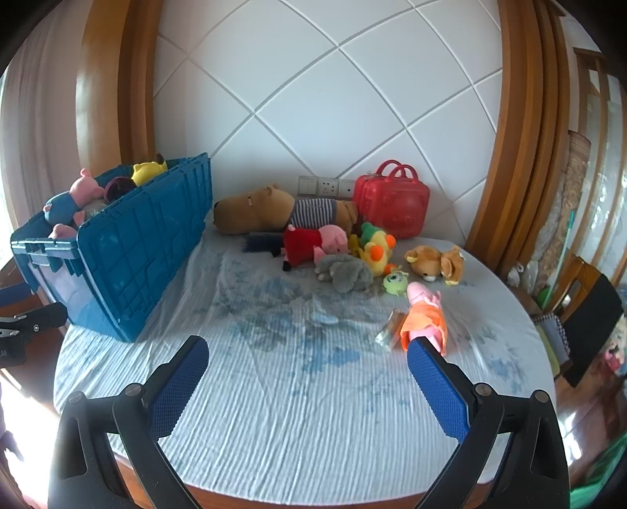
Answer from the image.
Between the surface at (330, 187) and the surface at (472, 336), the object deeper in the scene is the surface at (330, 187).
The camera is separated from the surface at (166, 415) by 6 cm.
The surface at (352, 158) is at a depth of 88 cm.
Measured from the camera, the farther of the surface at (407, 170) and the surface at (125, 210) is the surface at (407, 170).
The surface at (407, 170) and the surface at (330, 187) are 32 cm apart.
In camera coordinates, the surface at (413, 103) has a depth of 73 cm.
